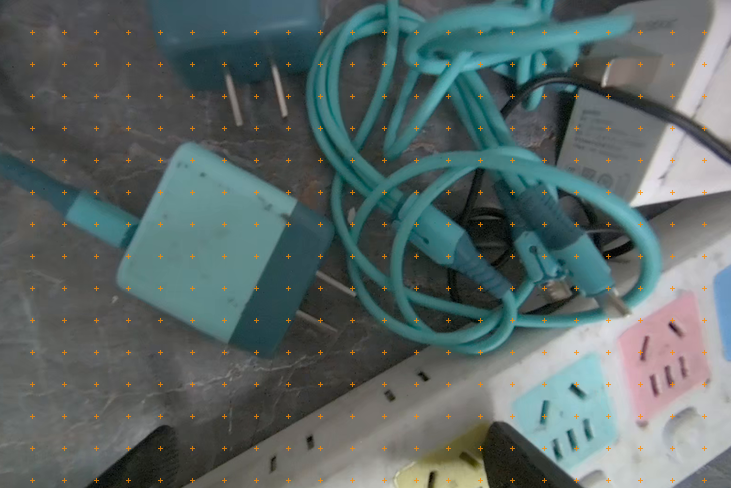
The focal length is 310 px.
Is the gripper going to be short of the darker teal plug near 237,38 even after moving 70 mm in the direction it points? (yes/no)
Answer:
no
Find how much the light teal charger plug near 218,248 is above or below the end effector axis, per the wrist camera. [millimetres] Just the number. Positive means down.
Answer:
-55
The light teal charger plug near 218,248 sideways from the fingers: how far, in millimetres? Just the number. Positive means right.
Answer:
-28
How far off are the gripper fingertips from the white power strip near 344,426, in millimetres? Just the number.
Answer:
9
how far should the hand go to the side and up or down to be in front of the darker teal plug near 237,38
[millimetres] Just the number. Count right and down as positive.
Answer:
(-23, -100)
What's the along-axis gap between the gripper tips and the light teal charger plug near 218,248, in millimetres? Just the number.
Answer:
13
